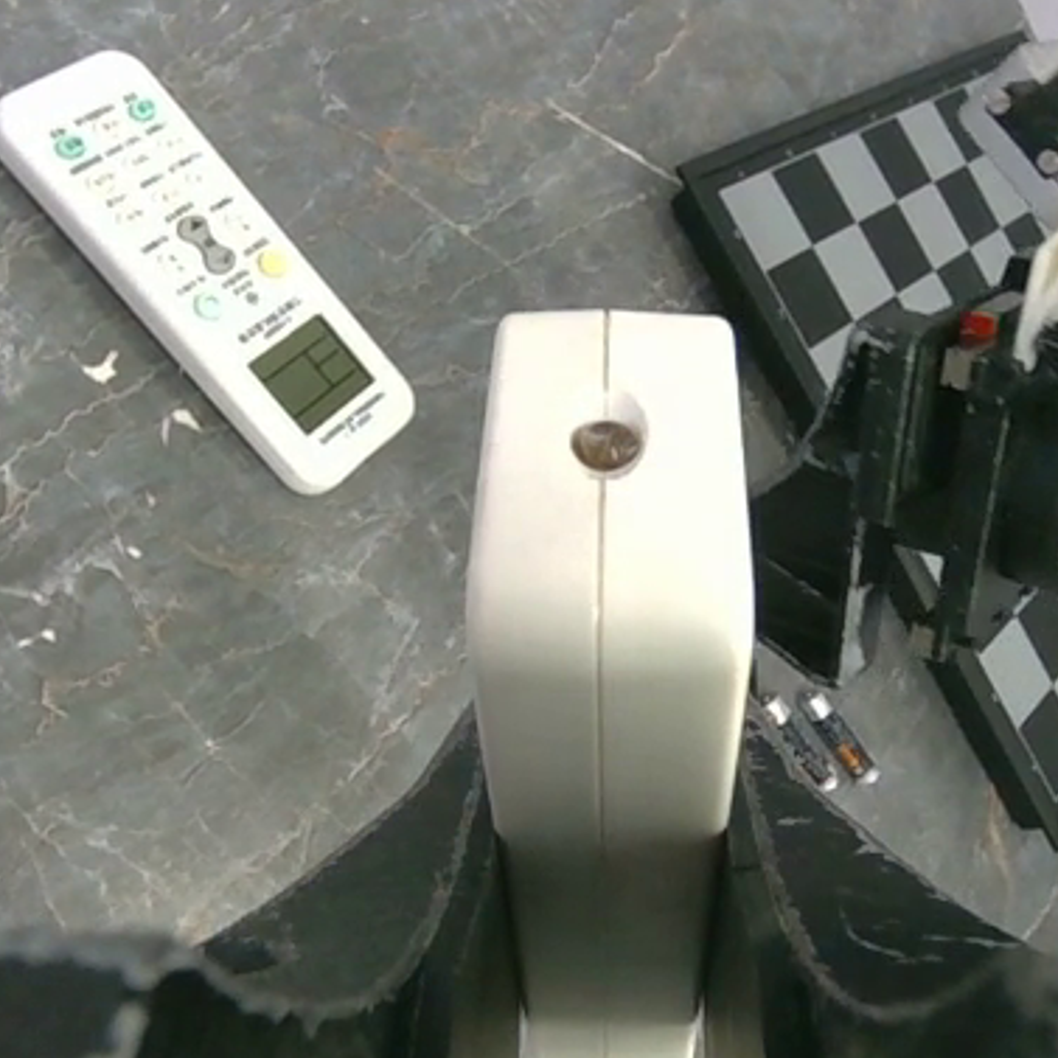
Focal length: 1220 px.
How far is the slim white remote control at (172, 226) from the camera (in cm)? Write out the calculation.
Real size: about 13.0 cm
Endpoints: (44, 80), (371, 454)
Size in pixels = sqrt((371 - 44)^2 + (454 - 80)^2) = 497 px
Depth = focal length * real size / size in pixels = 1220 * 13.0 / 497 = 31.9 cm
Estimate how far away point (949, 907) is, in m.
0.080
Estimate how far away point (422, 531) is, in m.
0.379
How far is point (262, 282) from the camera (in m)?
0.343
